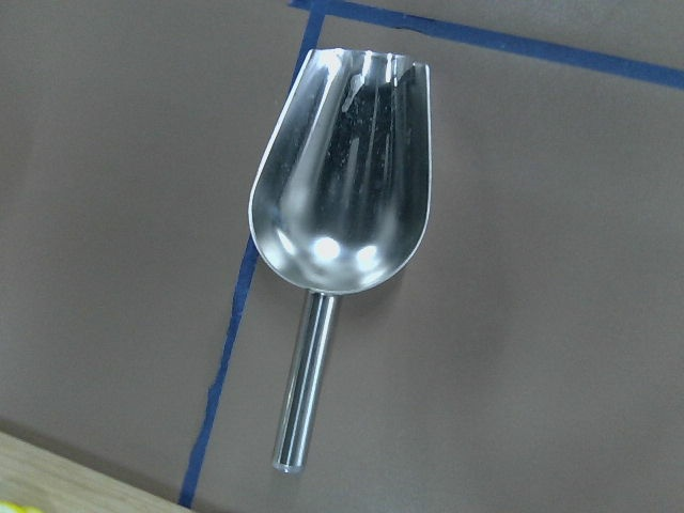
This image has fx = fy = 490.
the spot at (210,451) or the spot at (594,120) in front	The spot at (594,120).
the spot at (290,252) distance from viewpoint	28.0 cm.
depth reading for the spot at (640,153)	27.5 cm.
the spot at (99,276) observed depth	34.1 cm.
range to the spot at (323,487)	31.6 cm.
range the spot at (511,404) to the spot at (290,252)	15.9 cm.
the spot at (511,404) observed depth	29.3 cm.
